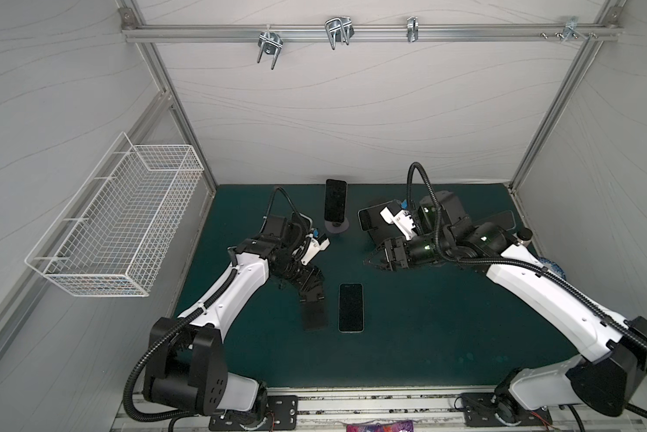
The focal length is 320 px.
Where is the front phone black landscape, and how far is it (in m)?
(353, 312), 0.900 m
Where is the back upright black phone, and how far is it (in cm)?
(335, 197), 105.5 cm
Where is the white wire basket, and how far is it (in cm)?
(117, 234), 69.9 cm
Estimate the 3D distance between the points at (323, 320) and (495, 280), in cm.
53.1
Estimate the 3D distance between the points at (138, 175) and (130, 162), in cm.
4.0
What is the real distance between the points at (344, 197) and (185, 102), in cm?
58.3
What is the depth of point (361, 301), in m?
0.928
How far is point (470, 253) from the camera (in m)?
0.526
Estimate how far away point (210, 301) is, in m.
0.474
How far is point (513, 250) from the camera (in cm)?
51.6
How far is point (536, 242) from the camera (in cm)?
114.0
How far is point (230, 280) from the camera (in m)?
0.520
